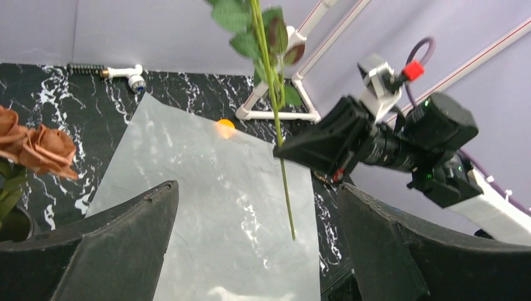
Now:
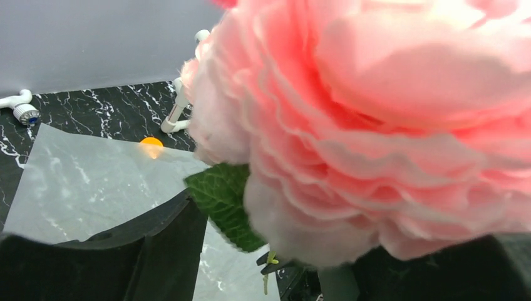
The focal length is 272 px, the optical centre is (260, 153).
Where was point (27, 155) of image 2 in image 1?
[132, 115]
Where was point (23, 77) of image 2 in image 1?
[139, 54]
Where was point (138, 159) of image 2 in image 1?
[212, 136]
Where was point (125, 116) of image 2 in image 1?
[207, 99]
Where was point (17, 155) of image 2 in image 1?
[125, 114]
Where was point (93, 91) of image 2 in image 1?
[186, 74]
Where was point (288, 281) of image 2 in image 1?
[331, 282]
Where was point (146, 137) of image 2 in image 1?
[221, 119]
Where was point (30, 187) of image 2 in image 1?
[130, 140]
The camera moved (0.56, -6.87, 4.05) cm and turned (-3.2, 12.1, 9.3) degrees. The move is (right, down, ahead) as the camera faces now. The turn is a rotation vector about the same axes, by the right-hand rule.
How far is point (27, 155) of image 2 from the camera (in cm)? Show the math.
In image 1: (132, 115)
Lens distortion: small
Without the rotation = (132, 115) rotated by (3.2, -12.1, -9.3) degrees = (45, 122)
Disparity in y = 122 − 155 = -33 px
Pixels from centre = 122 − 153 = -31 px
Depth = (focal length × move down − pixels from centre × move ahead) ÷ disparity = (272 × (-6.87) − (-31) × 4.05) ÷ (-33) = (-1868.64 − (-125.55)) ÷ (-33) = -1743.09 ÷ (-33) = 52.8 cm
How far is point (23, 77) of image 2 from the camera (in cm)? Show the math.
In image 1: (139, 54)
Lens distortion: small
Without the rotation = (139, 54) rotated by (3.2, -12.1, -9.3) degrees = (39, 51)
Disparity in y = 51 − 77 = -26 px
Pixels from centre = 51 − 153 = -102 px
Depth = (focal length × move down − pixels from centre × move ahead) ÷ disparity = (272 × (-6.87) − (-102) × 4.05) ÷ (-26) = (-1868.64 − (-413.1)) ÷ (-26) = -1455.54 ÷ (-26) = 56.0 cm
